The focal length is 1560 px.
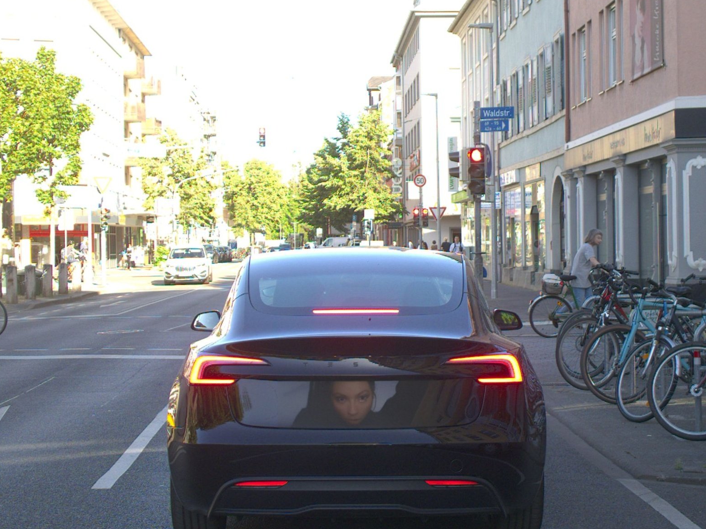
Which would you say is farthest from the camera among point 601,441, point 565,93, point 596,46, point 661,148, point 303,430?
point 565,93

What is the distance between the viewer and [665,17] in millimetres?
30489

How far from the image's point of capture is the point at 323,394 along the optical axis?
6.91 meters

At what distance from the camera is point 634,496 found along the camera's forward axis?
9.06 m

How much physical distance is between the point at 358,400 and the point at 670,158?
2518 centimetres

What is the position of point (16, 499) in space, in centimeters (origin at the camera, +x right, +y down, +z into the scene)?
(-199, 138, 918)

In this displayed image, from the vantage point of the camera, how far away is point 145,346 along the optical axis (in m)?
21.7

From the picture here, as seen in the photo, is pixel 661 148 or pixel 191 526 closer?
pixel 191 526

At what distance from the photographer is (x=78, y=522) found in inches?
328

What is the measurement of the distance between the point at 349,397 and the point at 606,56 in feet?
104

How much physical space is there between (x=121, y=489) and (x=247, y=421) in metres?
2.82

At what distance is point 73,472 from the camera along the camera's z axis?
33.3 ft

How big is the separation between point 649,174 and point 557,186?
11832mm

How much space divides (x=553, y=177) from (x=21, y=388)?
3186 centimetres

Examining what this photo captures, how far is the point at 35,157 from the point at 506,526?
130 feet

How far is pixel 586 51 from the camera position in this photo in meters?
40.1

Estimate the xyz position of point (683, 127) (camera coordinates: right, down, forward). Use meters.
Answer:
(6.15, -2.53, 28.88)

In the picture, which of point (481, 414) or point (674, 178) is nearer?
point (481, 414)

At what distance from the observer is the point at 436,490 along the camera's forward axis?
6.93m

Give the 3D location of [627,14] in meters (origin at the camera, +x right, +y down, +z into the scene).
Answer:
(6.24, -5.64, 35.34)

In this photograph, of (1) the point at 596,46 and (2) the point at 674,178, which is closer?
(2) the point at 674,178

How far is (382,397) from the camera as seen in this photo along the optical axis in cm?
693

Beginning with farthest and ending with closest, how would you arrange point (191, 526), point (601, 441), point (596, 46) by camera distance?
point (596, 46) > point (601, 441) > point (191, 526)
